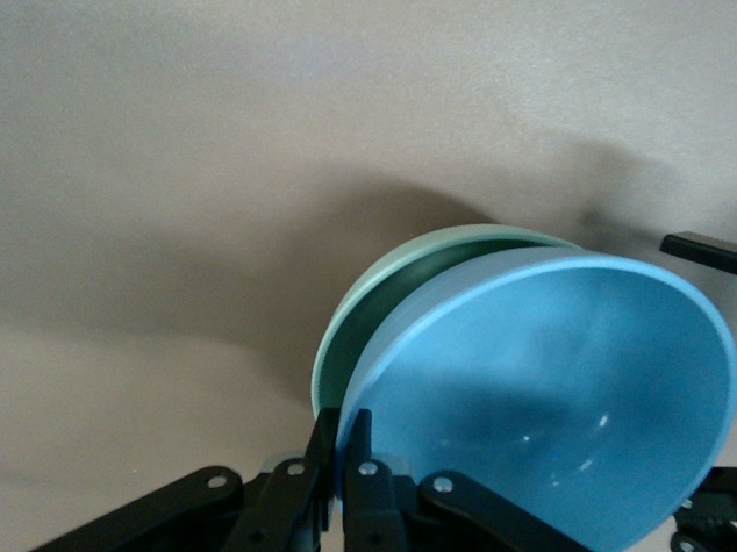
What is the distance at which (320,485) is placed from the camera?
4.70 inches

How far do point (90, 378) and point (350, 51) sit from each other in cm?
19.9

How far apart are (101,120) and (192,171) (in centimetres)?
3.8

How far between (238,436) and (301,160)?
0.154 meters

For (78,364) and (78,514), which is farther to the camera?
(78,514)

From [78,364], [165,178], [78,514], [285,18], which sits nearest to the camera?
[285,18]

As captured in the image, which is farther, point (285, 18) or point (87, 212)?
point (87, 212)

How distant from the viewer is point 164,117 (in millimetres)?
180

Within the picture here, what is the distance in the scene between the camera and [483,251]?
0.573 ft

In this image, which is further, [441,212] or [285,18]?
[441,212]

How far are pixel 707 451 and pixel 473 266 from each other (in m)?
0.105

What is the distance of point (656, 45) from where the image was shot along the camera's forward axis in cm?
18.2

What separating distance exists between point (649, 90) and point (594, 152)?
32 millimetres

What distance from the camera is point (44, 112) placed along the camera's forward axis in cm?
17.6

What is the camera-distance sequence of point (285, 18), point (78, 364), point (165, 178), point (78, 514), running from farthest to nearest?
point (78, 514), point (78, 364), point (165, 178), point (285, 18)

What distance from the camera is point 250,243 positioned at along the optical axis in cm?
20.3

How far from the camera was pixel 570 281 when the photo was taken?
168mm

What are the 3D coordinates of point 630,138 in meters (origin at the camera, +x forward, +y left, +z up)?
(0.196, -0.115, 0.060)

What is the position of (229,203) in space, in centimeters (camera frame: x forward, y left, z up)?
(19.5, 6.0, 3.1)

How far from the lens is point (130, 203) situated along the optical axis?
19.3cm

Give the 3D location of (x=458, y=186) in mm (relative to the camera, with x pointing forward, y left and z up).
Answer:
(199, -40, 40)

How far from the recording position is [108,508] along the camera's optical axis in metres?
0.261

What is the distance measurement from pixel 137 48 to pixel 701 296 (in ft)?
0.684
